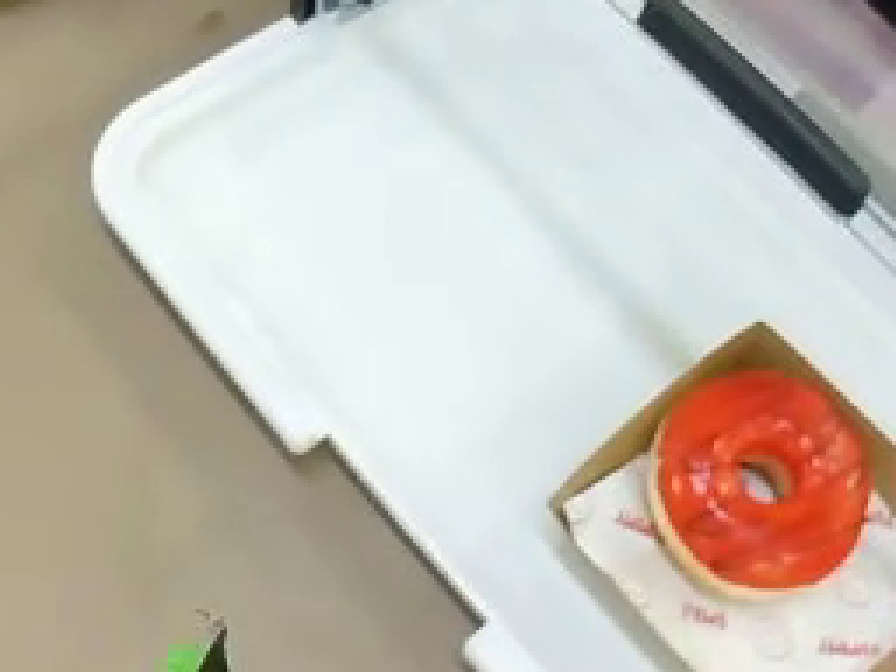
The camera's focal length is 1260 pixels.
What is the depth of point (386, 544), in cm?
49.6
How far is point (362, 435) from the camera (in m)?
0.505
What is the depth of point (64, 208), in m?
0.541
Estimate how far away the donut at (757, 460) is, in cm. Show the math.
Real span ≈ 9.2 cm
Edge pixels: (761, 372), (761, 596)
Span in the image = 596 - 372 = 224 px
Depth = focal length * real span / span in the image = 1260 * 9.2 / 224 = 51.8 cm
